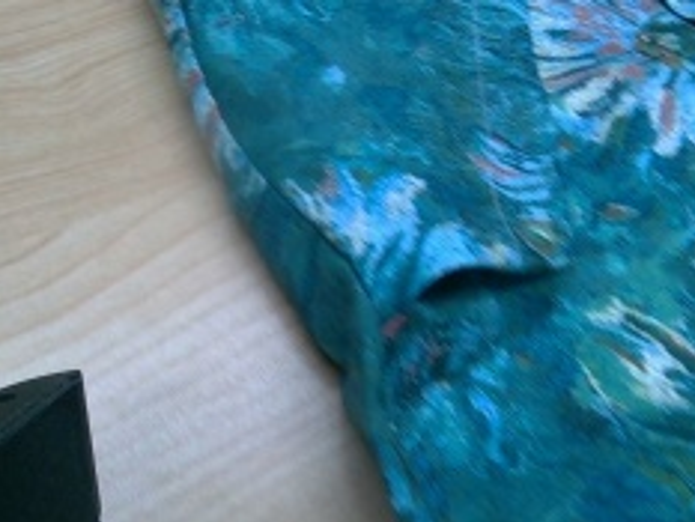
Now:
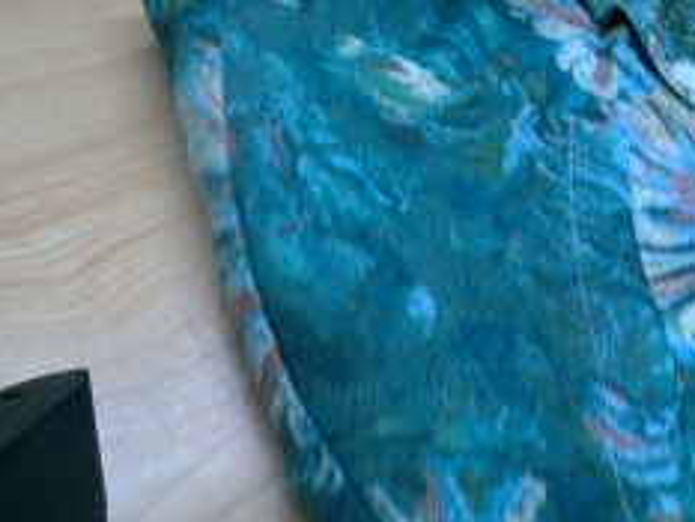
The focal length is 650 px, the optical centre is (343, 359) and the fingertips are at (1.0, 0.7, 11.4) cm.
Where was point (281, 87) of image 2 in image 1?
out of view
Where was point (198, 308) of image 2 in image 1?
[160, 105]
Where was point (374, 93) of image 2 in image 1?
out of view
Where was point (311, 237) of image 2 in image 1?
[243, 30]
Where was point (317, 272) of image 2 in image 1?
[247, 53]
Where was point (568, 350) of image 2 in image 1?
[459, 112]
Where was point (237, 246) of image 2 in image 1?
[184, 40]
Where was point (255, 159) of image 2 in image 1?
out of view
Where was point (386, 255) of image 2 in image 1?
[307, 46]
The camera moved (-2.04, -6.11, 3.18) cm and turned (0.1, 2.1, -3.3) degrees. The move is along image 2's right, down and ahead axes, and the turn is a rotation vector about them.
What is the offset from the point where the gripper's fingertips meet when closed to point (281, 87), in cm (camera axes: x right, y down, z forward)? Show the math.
In image 1: out of view, so can't triangulate
Depth by eye ≈ 14.8 cm
Right of the camera = (x − centre x) × depth ÷ focal length = (281 − 343) × 14.8 ÷ 650 = -1.4 cm
Down from the camera = (y − centre y) × depth ÷ focal length = (87 − 359) × 14.8 ÷ 650 = -6.2 cm
From the fingertips = (right, down, depth) − fingertips = (-1.4, -6.2, 14.8) − (1.0, 0.7, 11.4) = (-2.4, -6.9, 3.4) cm
Between the fingers? no
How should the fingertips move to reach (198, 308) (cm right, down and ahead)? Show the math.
In image 1: (160, 105)
Lens distortion: small
Without the rotation = (160, 105) rotated by (-0.1, -2.1, 3.3) degrees = (149, 93)
Parallax in y = 93 − 308 = -215 px
Pixels from centre = 93 − 359 = -266 px
Depth = (focal length × move down − pixels from centre × move ahead) ÷ parallax = (650 × (-6.11) − (-266) × 3.18) ÷ (-215) = (-3971.5 − (-845.88)) ÷ (-215) = -3125.62 ÷ (-215) = 14.5 cm
Right of the camera = (x − centre x) × depth ÷ focal length = (198 − 343) × 14.5 ÷ 650 = -3.2 cm
Down from the camera = (y − centre y) × depth ÷ focal length = (308 − 359) × 14.5 ÷ 650 = -1.1 cm
From the fingertips = (right, down, depth) − fingertips = (-3.2, -1.1, 14.5) − (1.0, 0.7, 11.4) = (-4.2, -1.8, 3.1) cm
Between the fingers? no
